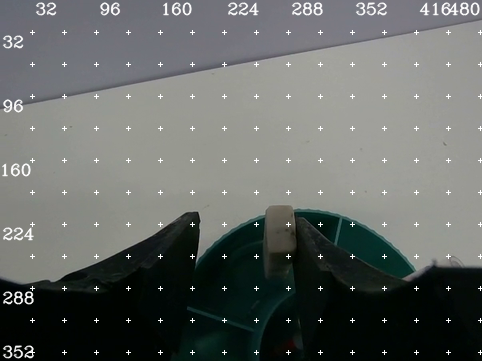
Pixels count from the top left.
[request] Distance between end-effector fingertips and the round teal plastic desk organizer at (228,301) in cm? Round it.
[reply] 7 cm.
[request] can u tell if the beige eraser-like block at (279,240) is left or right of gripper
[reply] Going by the photo, right.
